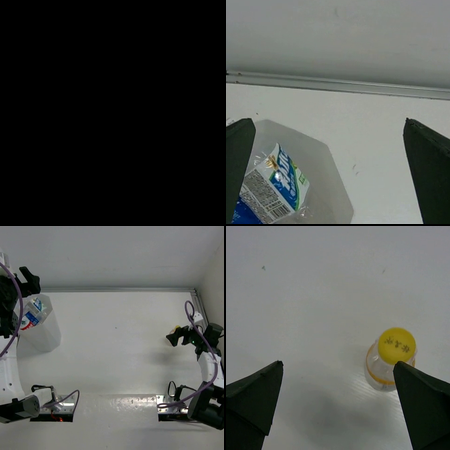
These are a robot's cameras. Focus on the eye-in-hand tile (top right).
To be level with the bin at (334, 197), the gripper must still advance 2.6 cm.
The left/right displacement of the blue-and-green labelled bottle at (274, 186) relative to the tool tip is 6.4 cm left.
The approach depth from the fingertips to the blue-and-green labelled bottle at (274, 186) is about 2.5 cm.
